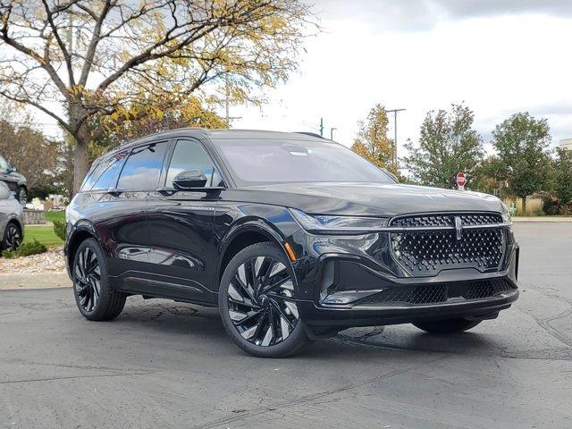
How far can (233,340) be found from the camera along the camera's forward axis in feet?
18.5

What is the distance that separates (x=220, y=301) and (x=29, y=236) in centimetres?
1591

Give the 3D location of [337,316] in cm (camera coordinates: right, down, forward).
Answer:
(35, 69, 500)

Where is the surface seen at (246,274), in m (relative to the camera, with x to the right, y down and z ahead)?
(-0.30, 0.45, 5.55)

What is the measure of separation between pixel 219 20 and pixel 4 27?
151 inches

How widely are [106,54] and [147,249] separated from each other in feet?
30.1

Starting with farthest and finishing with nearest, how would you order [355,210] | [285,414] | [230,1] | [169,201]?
[230,1] > [169,201] > [355,210] > [285,414]

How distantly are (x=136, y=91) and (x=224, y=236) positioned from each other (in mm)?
9098

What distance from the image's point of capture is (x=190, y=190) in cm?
615

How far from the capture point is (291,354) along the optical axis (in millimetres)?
5375

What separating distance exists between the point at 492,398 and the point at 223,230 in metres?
2.44

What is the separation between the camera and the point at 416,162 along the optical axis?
54094 millimetres

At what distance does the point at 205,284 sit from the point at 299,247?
1249 millimetres

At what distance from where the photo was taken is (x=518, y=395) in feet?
14.5

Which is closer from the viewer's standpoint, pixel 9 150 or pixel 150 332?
pixel 150 332

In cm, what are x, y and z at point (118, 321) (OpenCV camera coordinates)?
(-174, 111, 770)

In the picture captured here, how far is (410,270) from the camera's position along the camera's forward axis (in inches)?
199

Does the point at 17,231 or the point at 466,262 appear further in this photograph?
the point at 17,231

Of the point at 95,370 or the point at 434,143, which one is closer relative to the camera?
the point at 95,370

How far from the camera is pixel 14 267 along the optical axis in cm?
1234

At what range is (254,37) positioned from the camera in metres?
14.2

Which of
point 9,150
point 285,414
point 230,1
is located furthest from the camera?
point 9,150

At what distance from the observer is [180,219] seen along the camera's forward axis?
6305 millimetres
